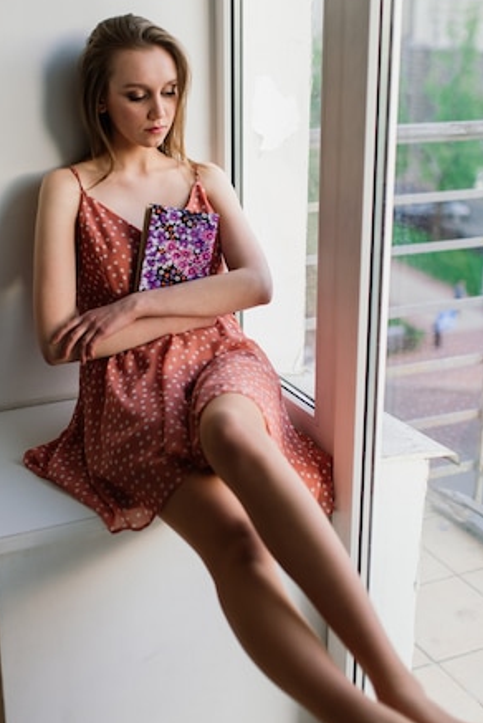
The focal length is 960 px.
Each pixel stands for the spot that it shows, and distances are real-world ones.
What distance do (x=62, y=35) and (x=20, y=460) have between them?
0.73m

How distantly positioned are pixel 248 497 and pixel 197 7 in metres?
0.98

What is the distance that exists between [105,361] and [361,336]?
41 centimetres

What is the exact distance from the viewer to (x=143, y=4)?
1672mm

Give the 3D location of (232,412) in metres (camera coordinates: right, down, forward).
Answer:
(-0.01, 0.07, 1.28)

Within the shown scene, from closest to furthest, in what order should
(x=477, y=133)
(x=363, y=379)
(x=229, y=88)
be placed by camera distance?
(x=477, y=133)
(x=363, y=379)
(x=229, y=88)

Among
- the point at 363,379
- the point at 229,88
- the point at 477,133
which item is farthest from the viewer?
the point at 229,88

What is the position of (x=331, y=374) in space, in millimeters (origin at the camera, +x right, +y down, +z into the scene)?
(141, 20, 1523)

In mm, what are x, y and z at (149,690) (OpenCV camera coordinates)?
(-146, 521, 1553)

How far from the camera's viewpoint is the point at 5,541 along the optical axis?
134cm

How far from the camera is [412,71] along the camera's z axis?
131 cm

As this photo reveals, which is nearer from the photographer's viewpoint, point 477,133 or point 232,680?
point 477,133

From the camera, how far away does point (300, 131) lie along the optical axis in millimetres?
1753

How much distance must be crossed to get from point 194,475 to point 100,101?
67 cm

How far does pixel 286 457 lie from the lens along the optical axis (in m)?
1.45

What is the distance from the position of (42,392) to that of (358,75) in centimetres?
83

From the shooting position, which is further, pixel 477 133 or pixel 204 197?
pixel 204 197

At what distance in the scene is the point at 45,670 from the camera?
4.80ft

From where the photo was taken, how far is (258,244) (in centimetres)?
176

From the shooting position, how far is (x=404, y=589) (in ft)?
5.29

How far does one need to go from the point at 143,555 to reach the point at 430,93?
31.4 inches

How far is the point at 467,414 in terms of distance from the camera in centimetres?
140
